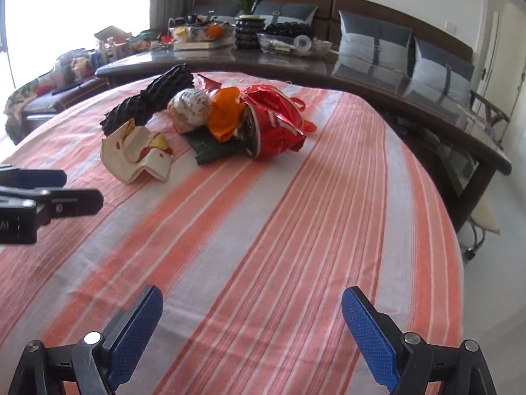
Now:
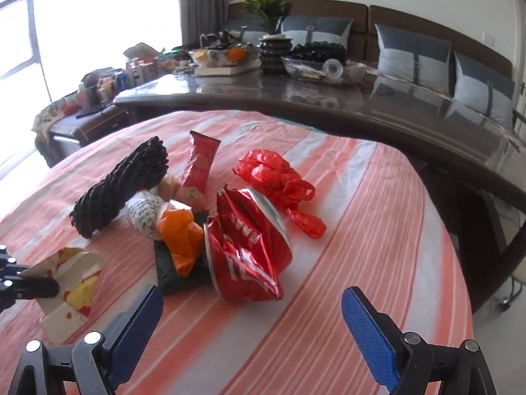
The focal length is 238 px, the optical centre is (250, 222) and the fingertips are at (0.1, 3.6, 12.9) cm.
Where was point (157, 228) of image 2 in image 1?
[209, 103]
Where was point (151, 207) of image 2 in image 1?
[202, 91]
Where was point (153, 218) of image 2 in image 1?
[206, 96]
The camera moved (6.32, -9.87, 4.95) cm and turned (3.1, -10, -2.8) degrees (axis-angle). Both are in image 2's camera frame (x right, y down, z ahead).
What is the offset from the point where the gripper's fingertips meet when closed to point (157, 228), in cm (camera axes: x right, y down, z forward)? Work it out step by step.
Match in image 1: (209, 103)
Lens distortion: too large to triangulate
Estimated depth ≈ 14.8 cm
Right of the camera ≈ -6.1 cm
Down from the camera ≈ 0.4 cm
From the fingertips = (right, down, depth) − fingertips = (-6.1, 0.4, 14.8) − (0.1, 3.6, 12.9) = (-6.2, -3.2, 1.9) cm
Between the fingers? no
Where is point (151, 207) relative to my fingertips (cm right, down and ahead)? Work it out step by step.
Match in image 1: (202, 91)
Lens distortion: large, but it has little effect on this depth
Without the rotation = (202, 91) rotated by (-3.1, 10, 2.8) degrees = (251, 108)
Shift in x = 251 − 151 = 100 px
Pixels from centre = 251 − 250 = 1 px
Depth = (focal length × move right − pixels from centre × move ahead) ÷ shift = (238 × 6.32 − 1 × 4.95) ÷ 100 = (1504.16 − 4.95) ÷ 100 = 1499.21 ÷ 100 = 15.0 cm
Right of the camera ≈ -6.7 cm
Down from the camera ≈ -1.0 cm
From the fingertips = (right, down, depth) − fingertips = (-6.7, -1.0, 15.0) − (0.1, 3.6, 12.9) = (-6.8, -4.6, 2.1) cm
Between the fingers? no
